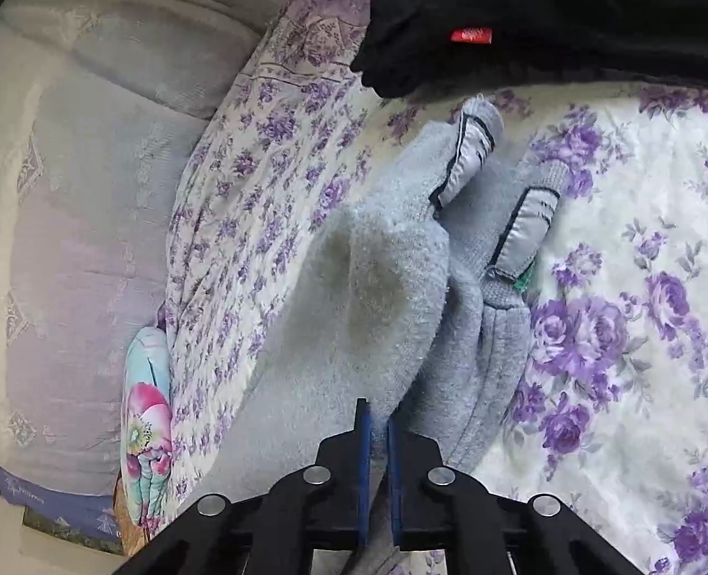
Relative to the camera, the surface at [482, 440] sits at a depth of 0.123 m.
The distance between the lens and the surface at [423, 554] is 0.126 m.
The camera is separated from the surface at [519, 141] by 0.163 m.
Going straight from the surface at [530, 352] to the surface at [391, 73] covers 0.226 m.
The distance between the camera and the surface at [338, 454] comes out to 0.083 m.
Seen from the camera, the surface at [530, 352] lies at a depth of 0.124 m.
